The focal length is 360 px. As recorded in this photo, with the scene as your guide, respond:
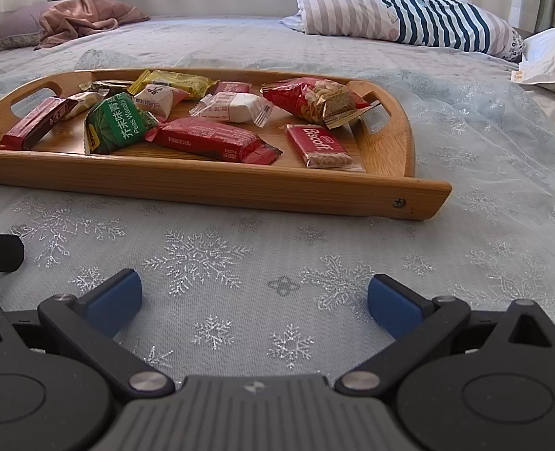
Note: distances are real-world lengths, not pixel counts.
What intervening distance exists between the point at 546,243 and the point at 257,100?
244 millimetres

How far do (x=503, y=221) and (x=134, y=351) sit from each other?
0.700 ft

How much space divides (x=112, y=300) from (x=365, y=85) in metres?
0.310

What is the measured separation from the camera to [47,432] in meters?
0.040

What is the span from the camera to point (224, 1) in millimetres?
1381

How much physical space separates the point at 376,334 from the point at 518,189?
0.185 metres

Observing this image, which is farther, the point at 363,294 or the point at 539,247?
the point at 539,247

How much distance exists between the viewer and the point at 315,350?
127 millimetres

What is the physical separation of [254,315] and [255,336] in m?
0.010

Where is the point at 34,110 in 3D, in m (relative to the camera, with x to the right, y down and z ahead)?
(-0.205, -0.093, 0.247)

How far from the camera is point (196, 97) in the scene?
1.062ft

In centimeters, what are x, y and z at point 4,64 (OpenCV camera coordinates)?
(-66.3, -37.6, 63.5)

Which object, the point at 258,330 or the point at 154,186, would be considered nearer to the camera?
the point at 258,330

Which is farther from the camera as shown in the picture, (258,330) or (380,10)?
(380,10)

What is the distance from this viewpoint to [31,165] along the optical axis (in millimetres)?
191

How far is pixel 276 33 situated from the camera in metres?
0.910

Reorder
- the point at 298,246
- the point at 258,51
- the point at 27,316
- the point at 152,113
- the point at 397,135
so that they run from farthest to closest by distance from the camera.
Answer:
the point at 258,51, the point at 152,113, the point at 397,135, the point at 298,246, the point at 27,316

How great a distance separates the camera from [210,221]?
0.190m

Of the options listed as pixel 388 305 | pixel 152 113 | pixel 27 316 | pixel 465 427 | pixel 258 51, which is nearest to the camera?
pixel 465 427

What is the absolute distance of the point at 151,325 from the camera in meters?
0.132

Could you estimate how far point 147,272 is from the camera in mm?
156

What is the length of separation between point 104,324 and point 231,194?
0.365ft

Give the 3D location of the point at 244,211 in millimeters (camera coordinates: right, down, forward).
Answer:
(-18, -8, 200)
